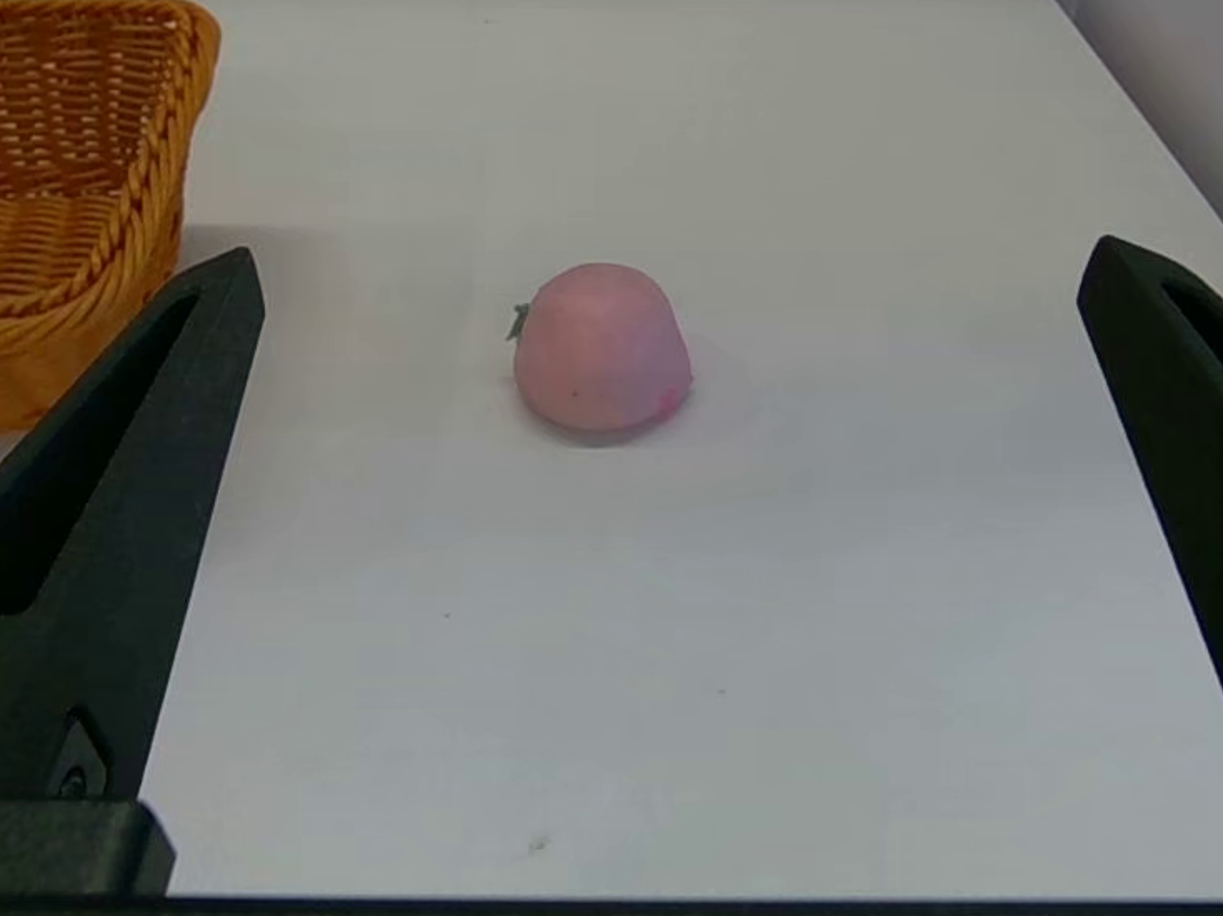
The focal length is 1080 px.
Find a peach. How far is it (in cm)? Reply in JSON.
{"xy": [602, 350], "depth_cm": 35.1}
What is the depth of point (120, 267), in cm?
33.8
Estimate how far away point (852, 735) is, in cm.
29.1
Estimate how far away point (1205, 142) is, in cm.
55.4
